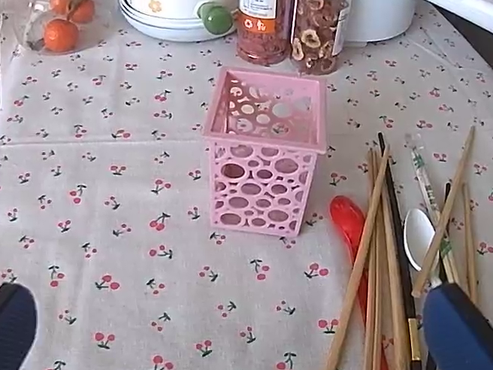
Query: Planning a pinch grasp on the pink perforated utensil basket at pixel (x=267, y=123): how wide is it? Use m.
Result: 0.068
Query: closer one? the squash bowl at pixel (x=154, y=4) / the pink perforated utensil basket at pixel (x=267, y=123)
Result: pink perforated utensil basket
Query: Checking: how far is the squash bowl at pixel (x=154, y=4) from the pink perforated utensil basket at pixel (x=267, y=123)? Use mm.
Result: 220
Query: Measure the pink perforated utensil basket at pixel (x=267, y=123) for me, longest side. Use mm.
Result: 118
